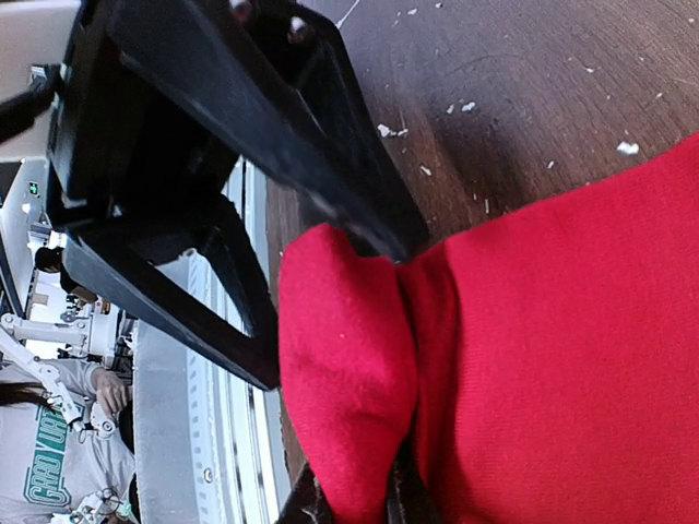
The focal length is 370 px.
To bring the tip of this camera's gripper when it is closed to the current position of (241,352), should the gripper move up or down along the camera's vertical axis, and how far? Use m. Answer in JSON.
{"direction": "up", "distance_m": 0.029}

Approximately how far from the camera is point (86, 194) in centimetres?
8.6

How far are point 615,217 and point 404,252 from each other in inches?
1.67

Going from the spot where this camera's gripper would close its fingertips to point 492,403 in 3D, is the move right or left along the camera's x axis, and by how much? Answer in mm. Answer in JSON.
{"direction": "right", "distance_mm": 27}

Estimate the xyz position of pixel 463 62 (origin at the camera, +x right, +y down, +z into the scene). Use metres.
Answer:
(0.035, -0.063, 0.104)

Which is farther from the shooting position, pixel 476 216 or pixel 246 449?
pixel 246 449

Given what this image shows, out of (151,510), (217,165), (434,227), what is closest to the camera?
(434,227)

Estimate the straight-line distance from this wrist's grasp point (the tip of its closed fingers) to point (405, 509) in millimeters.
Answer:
33

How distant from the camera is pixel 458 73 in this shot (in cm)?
10.5

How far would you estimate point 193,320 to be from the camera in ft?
0.310

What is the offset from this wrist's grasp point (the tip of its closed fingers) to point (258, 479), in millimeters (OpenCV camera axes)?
(-49, 54, 65)

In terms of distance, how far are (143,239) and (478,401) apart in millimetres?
104

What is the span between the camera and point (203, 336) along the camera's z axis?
9.3cm

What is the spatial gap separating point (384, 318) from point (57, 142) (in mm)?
104

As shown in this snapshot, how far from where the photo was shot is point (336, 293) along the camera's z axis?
0.078 meters

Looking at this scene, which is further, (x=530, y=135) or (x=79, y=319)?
(x=79, y=319)

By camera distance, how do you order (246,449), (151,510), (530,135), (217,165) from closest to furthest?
1. (530,135)
2. (217,165)
3. (246,449)
4. (151,510)

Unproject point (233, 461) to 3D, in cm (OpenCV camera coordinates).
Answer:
(-6.8, 11.3, 18.0)

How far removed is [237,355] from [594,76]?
11.7 cm

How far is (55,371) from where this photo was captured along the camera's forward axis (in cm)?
71.1

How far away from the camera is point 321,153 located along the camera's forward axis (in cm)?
6.1

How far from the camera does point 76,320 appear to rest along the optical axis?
76.2 centimetres

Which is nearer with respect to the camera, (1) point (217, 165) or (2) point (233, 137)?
(2) point (233, 137)

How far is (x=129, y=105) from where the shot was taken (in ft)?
0.251

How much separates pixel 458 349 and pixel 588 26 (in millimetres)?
90

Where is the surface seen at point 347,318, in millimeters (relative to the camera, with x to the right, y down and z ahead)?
(-1, 12, 76)

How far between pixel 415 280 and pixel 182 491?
0.967ft
